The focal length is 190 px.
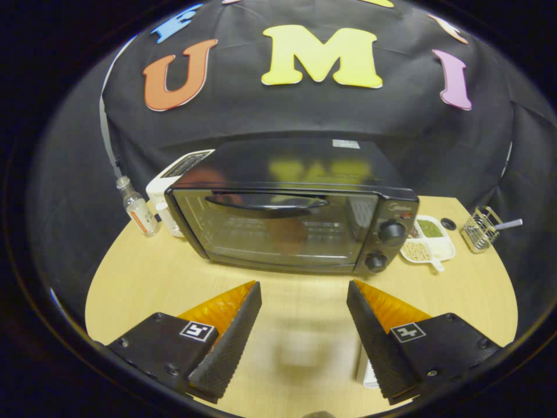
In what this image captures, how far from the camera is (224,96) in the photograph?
46.1 centimetres

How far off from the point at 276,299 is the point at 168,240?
336 millimetres

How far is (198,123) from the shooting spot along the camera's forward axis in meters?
0.517

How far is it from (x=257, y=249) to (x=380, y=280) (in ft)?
0.759

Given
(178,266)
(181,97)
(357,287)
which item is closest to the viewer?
(357,287)

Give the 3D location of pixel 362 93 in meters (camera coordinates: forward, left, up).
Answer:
(0.409, -0.230, 0.400)

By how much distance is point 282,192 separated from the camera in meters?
0.204

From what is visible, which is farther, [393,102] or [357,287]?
[393,102]

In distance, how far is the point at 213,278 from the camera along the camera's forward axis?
327mm

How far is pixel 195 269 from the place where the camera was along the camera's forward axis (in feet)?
1.144

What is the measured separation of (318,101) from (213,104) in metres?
0.326

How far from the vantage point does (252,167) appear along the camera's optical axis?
258 mm

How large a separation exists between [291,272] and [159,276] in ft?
0.977

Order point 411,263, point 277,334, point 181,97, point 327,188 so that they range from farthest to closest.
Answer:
point 181,97
point 411,263
point 277,334
point 327,188

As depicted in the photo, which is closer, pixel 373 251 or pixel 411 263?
pixel 373 251

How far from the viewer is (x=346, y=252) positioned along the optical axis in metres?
0.254

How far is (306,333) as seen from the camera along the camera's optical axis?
0.718 ft

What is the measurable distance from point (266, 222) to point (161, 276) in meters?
0.303

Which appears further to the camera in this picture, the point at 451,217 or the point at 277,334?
the point at 451,217

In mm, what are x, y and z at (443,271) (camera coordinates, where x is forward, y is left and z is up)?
(254, -342, -156)

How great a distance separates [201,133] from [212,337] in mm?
634

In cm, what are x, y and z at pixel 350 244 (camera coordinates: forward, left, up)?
(24.1, -9.9, -5.7)

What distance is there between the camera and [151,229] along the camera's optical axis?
432mm
